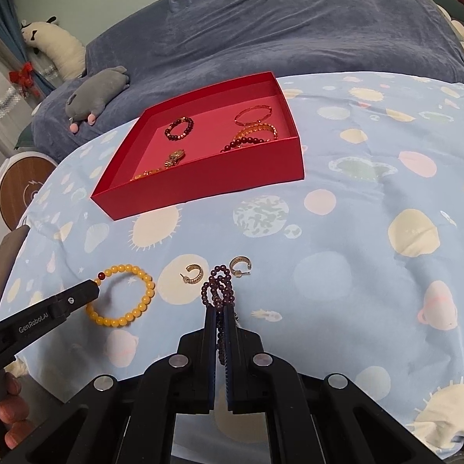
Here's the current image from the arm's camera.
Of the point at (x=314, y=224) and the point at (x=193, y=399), the point at (x=193, y=399) is higher.
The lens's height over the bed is 16.2 cm.
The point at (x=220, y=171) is 3.0 cm above the bed.
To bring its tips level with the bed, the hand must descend 4.1 cm.
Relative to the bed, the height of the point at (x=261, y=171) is 2.0 cm.
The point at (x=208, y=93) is 3.6 cm above the bed.
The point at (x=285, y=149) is 4.0 cm above the bed.
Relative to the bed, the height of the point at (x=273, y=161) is 2.8 cm.
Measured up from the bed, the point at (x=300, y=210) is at 0.0 cm.
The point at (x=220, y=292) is 4.1 cm above the bed.
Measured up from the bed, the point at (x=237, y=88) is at 3.0 cm.
